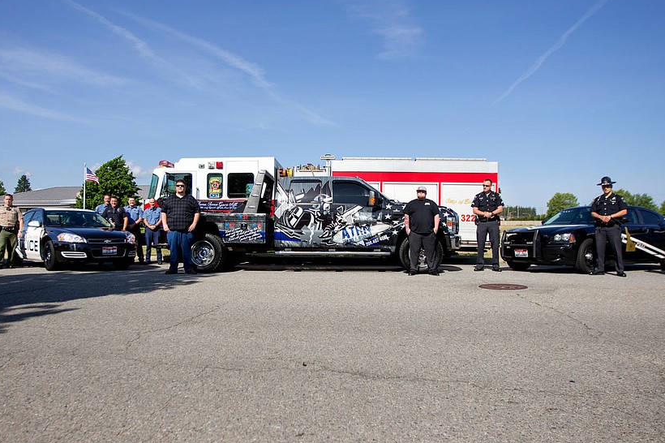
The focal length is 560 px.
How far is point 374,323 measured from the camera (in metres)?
6.50

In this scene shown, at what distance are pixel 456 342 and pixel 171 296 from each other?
14.7 ft

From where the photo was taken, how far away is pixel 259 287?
375 inches

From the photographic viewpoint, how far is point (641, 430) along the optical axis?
11.7 feet

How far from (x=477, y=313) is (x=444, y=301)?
97 cm

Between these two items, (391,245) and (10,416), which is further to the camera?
(391,245)

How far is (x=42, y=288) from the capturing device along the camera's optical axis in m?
8.90

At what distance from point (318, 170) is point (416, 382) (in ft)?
38.5

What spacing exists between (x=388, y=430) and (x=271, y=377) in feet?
3.98

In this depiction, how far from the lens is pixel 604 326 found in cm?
645

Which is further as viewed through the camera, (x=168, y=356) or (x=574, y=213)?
(x=574, y=213)

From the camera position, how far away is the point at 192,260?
40.8 feet

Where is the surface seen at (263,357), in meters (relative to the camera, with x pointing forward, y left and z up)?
(4.95, 0.60, -1.18)

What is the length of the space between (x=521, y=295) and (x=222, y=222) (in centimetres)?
670

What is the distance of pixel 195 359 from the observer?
4.83m

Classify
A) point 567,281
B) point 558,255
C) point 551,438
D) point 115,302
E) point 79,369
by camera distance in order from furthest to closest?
1. point 558,255
2. point 567,281
3. point 115,302
4. point 79,369
5. point 551,438

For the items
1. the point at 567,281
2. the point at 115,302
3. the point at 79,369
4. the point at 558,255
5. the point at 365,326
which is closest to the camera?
the point at 79,369

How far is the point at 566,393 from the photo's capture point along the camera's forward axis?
165 inches

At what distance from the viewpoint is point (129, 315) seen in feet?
21.9

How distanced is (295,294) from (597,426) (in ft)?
18.0

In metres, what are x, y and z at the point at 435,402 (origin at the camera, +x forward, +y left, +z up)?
(3.94, -0.68, -1.22)

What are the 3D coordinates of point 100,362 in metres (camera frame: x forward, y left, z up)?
(4.64, 1.93, -1.17)

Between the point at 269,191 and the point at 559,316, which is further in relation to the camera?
the point at 269,191
